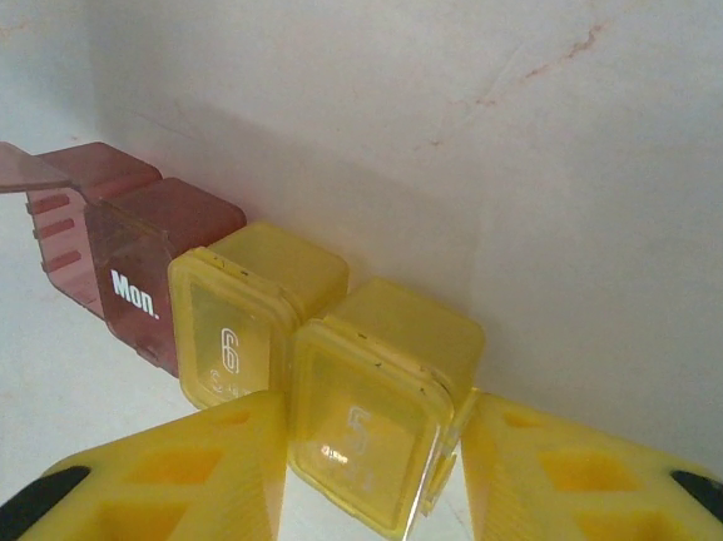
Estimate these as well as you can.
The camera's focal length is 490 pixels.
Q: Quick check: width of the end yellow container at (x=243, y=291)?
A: About 3.5 centimeters
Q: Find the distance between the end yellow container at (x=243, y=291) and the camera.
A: About 8.7 centimeters
